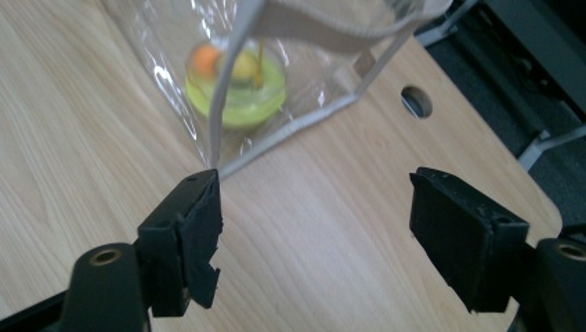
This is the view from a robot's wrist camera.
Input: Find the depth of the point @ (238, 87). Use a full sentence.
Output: The point @ (238, 87) sits 24.3 cm from the camera.
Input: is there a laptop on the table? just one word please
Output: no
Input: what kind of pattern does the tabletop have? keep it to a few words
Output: light wood grain
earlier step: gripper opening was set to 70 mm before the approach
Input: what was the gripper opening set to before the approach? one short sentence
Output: it was set to 70 mm.
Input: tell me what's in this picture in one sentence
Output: a black two-jaw gripper is open above a wooden table, with a clear plastic bag with grey edging that has a yellow-green bowl-like item with orange and yellow things in it.
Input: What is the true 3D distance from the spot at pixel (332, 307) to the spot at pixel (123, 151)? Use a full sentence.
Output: In the real scene, the spot at pixel (332, 307) and the spot at pixel (123, 151) are separated by 22.5 cm, point to point.
